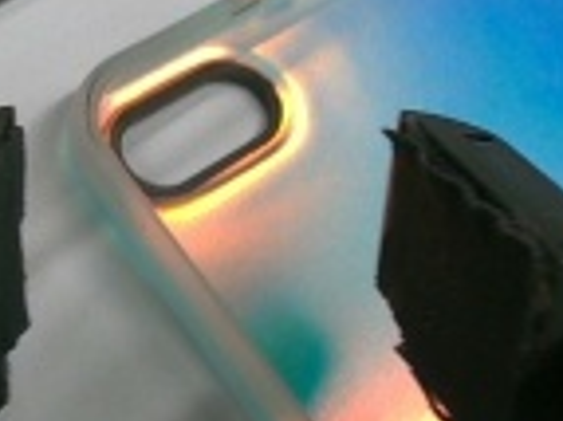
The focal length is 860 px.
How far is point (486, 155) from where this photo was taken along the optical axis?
91 mm

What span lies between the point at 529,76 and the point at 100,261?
0.257ft

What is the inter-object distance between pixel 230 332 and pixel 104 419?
2.1cm

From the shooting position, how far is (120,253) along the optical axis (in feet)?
0.401

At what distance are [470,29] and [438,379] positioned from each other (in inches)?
3.09

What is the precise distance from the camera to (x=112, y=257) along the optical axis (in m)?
0.122

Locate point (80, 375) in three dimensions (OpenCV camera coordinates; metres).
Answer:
(-0.027, 0.022, 0.114)

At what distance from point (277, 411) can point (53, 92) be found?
59 millimetres

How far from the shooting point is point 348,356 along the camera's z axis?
12.3 cm

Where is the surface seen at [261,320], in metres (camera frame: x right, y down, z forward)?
(-0.003, 0.015, 0.123)

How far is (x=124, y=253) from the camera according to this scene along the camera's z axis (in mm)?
122

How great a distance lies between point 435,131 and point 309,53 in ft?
0.168

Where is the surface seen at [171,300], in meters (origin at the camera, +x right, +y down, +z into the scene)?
(-0.016, 0.013, 0.121)

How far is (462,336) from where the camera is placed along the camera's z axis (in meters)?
0.086

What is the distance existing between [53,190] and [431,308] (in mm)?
59

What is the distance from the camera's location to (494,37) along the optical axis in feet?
0.499

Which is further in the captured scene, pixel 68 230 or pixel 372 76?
pixel 372 76

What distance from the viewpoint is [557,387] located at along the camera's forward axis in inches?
3.06

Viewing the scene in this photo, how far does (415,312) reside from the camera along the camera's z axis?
96mm
